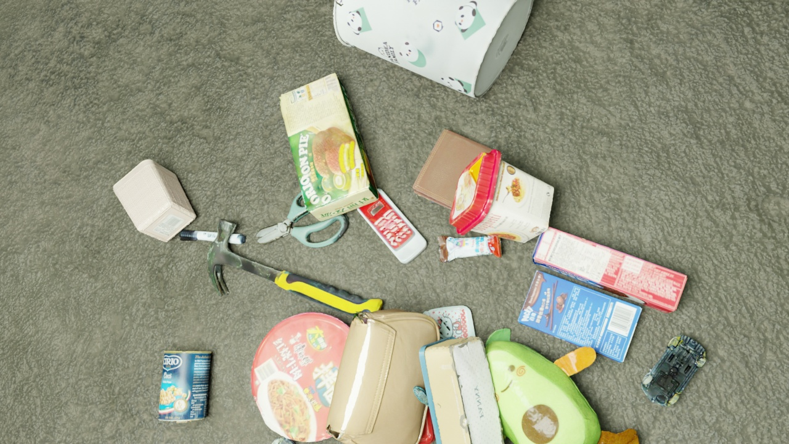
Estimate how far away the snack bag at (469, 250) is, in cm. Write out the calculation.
Edge pixels: (439, 248), (501, 248)
Real span ≈ 9.9 cm
Span in pixels = 501 − 439 = 62 px
Focal length ≈ 570 px
Distance from the camera = focal length × real span / span in pixels = 570 × 9.9 / 62 = 91.0 cm
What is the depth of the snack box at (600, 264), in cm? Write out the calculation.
Edge pixels: (536, 243), (681, 295)
Real span ≈ 22.7 cm
Span in pixels = √((681 − 536)² + (295 − 243)²) = 154 px
Distance from the camera = focal length × real span / span in pixels = 570 × 22.7 / 154 = 84.0 cm
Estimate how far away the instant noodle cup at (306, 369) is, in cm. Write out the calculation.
Edge pixels: (299, 313), (300, 442)
Real span ≈ 20.3 cm
Span in pixels = √((300 − 299)² + (442 − 313)²) = 129 px
Distance from the camera = focal length × real span / span in pixels = 570 × 20.3 / 129 = 89.7 cm
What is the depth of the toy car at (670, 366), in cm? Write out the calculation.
Edge pixels: (695, 340), (650, 400)
Real span ≈ 10.5 cm
Span in pixels = √((695 − 650)² + (400 − 340)²) = 75 px
Distance from the camera = focal length × real span / span in pixels = 570 × 10.5 / 75 = 79.8 cm
